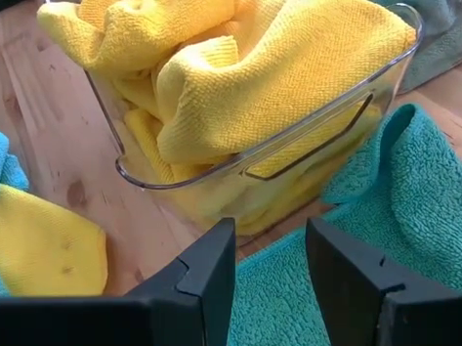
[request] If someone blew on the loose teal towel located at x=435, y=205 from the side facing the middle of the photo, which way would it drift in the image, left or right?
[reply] right
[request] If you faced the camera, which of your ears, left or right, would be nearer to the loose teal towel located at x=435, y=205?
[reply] left
